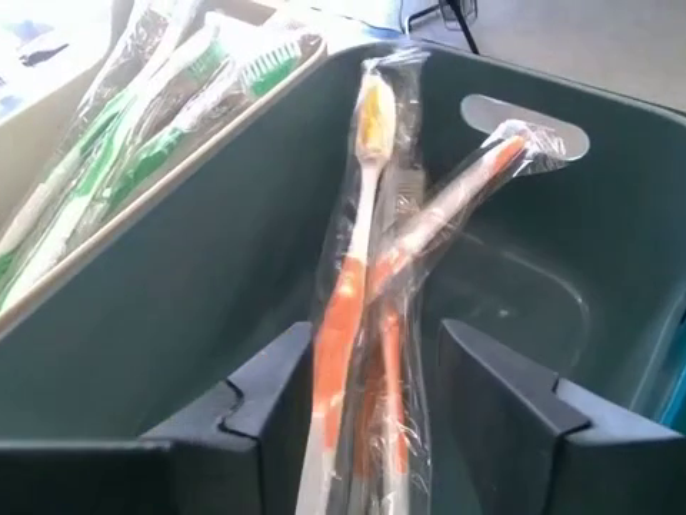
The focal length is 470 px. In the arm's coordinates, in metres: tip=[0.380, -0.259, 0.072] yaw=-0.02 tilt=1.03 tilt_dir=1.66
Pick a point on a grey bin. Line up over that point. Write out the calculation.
Grey bin: at (616, 258)
Where the gripper would land: (399, 404)
Gap right in the picture ≈ 0.078 m
Gap up in the picture ≈ 0.046 m
Picture right, in the arm's axes = (cos(yaw), sin(yaw)) = (cos(-0.02), sin(-0.02)) = (1.000, -0.020)
Picture up, in the arm's axes = (-sin(yaw), cos(yaw)) = (0.020, 1.000)
Move = gap right × picture right + gap up × picture up = 0.078 × (1.000, -0.020) + 0.046 × (0.020, 1.000) = (0.079, 0.044) m
Target = tip + move = (0.380, -0.259) + (0.079, 0.044) = (0.459, -0.215) m
Length of the move = √(0.079² + 0.044²) = 0.090 m
Lined up before moving (within 0.02 m)? 0.090 ≥ 0.02, so no
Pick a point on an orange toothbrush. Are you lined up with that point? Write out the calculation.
Orange toothbrush: at (352, 272)
Where the gripper would land: (399, 404)
Gap right in the picture ≈ -0.011 m
Gap up in the picture ≈ 0.039 m
Picture right, in the arm's axes = (cos(yaw), sin(yaw)) = (cos(-0.02), sin(-0.02)) = (1.000, -0.020)
Picture up, in the arm's axes = (-sin(yaw), cos(yaw)) = (0.020, 1.000)
Move = gap right × picture right + gap up × picture up = -0.011 × (1.000, -0.020) + 0.039 × (0.020, 1.000) = (-0.010, 0.039) m
Target = tip + move = (0.380, -0.259) + (-0.010, 0.039) = (0.370, -0.220) m
Length of the move = √((-0.010)² + 0.039²) = 0.040 m
Lined up (within 0.02 m)? 0.040 ≥ 0.02, so no
